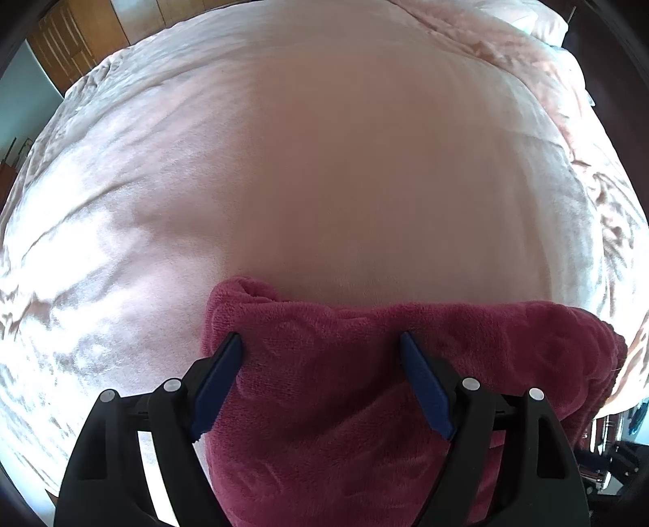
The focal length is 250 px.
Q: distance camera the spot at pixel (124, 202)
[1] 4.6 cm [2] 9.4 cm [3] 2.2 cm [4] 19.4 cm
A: [4]
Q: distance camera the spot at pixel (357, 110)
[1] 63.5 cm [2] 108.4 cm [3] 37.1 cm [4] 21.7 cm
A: [4]
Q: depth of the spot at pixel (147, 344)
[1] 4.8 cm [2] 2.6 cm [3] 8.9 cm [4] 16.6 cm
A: [4]
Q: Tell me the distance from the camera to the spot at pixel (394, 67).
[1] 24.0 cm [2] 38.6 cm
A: [1]
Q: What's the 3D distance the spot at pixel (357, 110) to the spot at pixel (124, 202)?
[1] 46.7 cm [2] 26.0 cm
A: [2]
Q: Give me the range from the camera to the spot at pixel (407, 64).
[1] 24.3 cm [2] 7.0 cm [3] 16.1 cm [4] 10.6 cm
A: [1]
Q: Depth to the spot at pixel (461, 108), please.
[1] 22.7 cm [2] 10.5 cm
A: [1]
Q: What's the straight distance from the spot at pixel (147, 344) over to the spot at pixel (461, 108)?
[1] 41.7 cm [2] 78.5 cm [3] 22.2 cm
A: [1]
